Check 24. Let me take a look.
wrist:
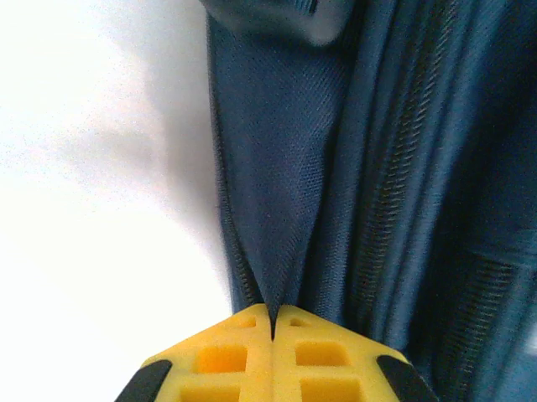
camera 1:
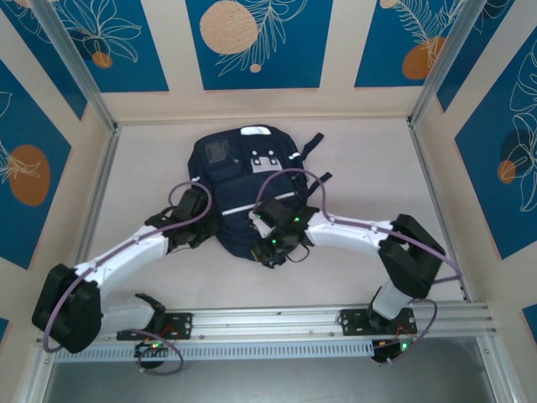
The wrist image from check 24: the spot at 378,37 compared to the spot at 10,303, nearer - The spot at 378,37.
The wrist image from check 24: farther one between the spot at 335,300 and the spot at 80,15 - The spot at 80,15.
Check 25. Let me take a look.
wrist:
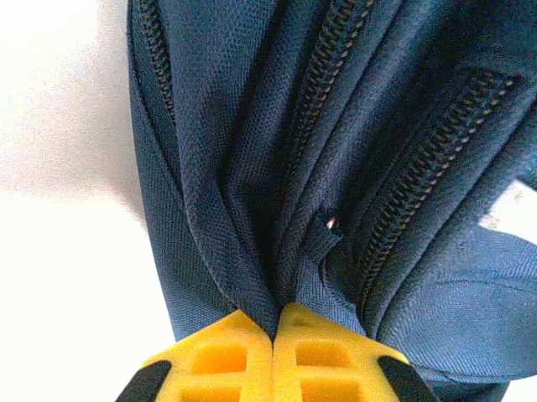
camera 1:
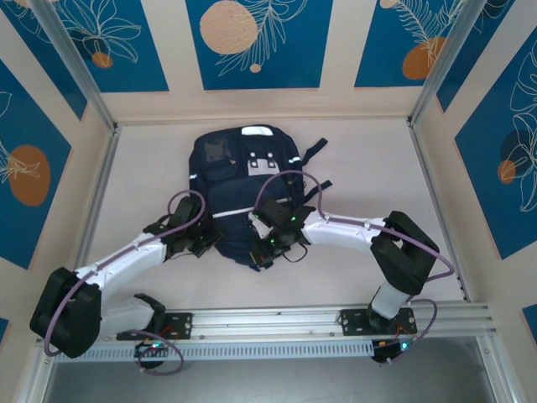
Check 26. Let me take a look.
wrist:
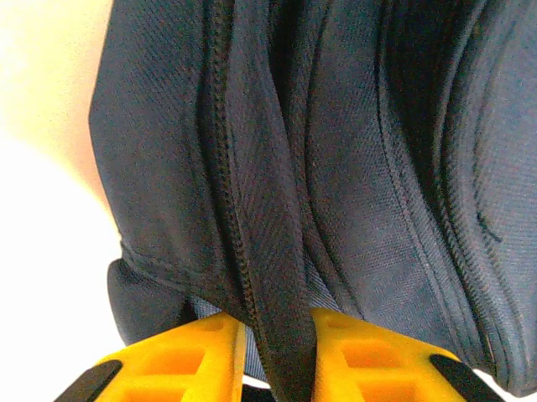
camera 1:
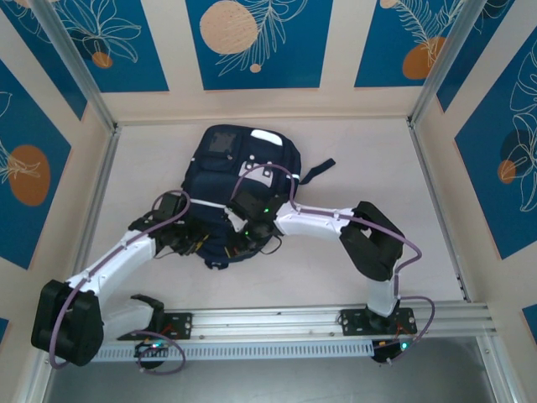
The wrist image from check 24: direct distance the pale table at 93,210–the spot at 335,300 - 4 inches.
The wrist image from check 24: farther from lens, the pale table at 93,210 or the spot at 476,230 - The pale table at 93,210.
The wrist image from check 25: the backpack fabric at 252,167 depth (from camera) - 3 inches.
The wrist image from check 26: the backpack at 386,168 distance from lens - 4 inches.
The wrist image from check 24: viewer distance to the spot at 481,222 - 3 inches.
